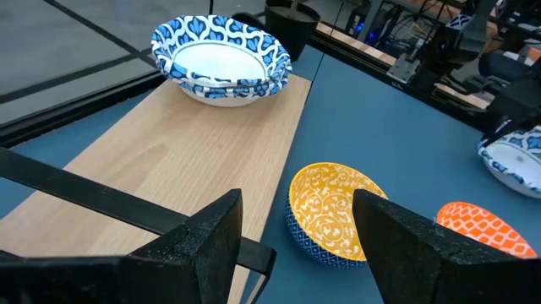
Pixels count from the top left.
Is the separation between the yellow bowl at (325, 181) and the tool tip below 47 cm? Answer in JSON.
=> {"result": true}
